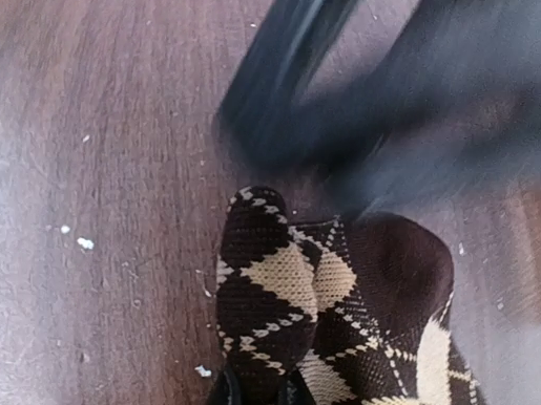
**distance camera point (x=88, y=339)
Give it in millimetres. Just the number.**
84

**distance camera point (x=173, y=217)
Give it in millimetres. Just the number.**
104

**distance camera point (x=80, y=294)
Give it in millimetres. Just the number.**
86

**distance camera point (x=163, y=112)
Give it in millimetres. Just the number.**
111

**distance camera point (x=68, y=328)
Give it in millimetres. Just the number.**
82

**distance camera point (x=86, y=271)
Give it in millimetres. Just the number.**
89

